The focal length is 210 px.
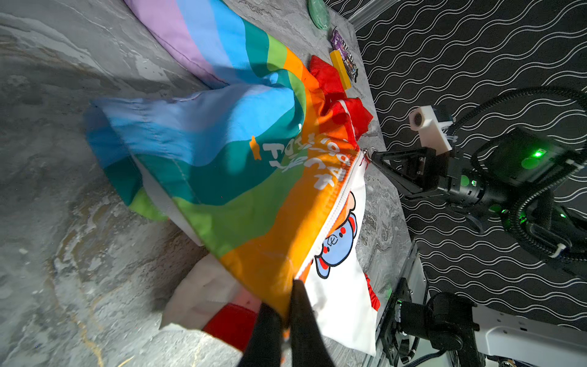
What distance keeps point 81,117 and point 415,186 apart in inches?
14.98

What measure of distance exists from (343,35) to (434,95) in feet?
1.044

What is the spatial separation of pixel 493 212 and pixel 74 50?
1.707 feet

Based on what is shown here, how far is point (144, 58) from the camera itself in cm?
20.1

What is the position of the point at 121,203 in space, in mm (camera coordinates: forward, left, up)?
(168, 139, -24)

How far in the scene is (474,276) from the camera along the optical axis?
0.630 metres

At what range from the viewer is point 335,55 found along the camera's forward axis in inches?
19.54

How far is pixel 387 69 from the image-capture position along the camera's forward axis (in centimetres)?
68.7

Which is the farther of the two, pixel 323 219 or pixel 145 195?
pixel 145 195

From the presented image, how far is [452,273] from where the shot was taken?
670mm

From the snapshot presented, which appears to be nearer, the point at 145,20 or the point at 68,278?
the point at 68,278

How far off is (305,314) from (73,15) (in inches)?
10.48

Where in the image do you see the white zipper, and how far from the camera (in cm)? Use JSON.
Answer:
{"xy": [340, 204], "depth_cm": 13.4}

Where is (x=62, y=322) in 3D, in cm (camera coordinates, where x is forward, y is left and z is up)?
(13.6, 15.1, -9.3)

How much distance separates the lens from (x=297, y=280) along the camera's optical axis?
8.7 centimetres

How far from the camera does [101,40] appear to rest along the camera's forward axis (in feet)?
0.585

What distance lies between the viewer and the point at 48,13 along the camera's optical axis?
0.157m

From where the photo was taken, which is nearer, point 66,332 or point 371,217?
point 66,332
